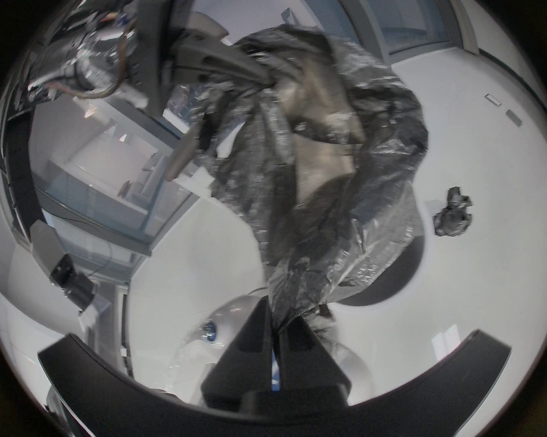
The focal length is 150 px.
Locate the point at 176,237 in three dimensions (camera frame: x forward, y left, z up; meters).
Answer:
(1.206, 0.893, -0.173)

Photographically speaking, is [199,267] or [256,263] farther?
[199,267]

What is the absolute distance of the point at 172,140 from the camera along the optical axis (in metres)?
0.761

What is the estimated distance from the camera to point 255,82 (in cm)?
9.4

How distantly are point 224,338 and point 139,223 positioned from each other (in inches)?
68.76

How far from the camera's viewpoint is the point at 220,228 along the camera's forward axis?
33.15 inches

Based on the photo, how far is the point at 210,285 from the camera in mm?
698

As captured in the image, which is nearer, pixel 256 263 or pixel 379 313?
pixel 379 313

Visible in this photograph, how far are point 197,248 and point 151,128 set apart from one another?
2.692 feet

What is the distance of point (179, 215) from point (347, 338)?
1.541 metres

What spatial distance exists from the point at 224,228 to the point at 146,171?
876 millimetres

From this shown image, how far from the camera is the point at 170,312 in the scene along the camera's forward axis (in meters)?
0.824

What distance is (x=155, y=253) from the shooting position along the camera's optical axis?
1446mm

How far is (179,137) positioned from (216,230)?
69.8 centimetres

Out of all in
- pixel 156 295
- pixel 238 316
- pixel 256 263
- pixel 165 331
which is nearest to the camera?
pixel 238 316

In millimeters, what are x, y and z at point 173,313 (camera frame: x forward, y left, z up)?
(797, 696, -666)

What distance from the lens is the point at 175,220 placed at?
1324mm

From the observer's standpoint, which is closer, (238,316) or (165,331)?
(238,316)

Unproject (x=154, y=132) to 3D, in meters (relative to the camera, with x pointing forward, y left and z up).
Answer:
(0.651, 0.703, 0.510)

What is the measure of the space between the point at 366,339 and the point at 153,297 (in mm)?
1708

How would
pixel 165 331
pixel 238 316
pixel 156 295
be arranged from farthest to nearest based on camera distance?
pixel 156 295 → pixel 165 331 → pixel 238 316

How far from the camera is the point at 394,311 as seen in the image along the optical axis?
10.68 inches

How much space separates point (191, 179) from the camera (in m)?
0.285
